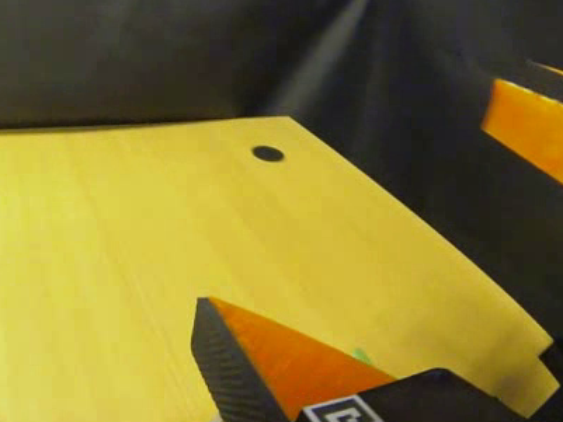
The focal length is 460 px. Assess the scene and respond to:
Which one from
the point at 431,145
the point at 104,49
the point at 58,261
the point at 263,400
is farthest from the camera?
the point at 431,145

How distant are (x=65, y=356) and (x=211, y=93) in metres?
0.553

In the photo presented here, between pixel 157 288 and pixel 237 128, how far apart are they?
43.5 centimetres

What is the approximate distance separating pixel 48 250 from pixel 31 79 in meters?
0.314

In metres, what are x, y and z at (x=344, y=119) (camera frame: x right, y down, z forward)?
(0.147, -0.214, 0.978)

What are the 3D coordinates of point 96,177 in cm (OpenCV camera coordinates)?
(-24.1, -4.8, 54.9)

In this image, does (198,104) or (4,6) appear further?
(198,104)

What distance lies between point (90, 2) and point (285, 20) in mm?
355

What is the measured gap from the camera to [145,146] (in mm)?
647

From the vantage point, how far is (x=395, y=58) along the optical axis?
0.925 metres

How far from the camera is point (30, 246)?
0.413 metres

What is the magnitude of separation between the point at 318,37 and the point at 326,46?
0.036 meters

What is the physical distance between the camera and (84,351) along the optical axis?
1.122ft

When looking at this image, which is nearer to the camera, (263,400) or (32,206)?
(263,400)

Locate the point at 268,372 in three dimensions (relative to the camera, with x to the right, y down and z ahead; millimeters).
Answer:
(1, 46, 111)

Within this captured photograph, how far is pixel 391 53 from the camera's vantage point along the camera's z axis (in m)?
0.929

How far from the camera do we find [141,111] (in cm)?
68.1

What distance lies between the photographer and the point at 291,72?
81.9cm

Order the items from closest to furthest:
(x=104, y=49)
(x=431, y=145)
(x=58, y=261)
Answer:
(x=58, y=261) < (x=104, y=49) < (x=431, y=145)

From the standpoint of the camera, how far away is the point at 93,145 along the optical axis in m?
0.610

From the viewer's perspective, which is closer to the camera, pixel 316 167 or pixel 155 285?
pixel 155 285

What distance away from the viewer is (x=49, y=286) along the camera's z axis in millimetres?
383

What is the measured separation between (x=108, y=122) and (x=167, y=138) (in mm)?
101
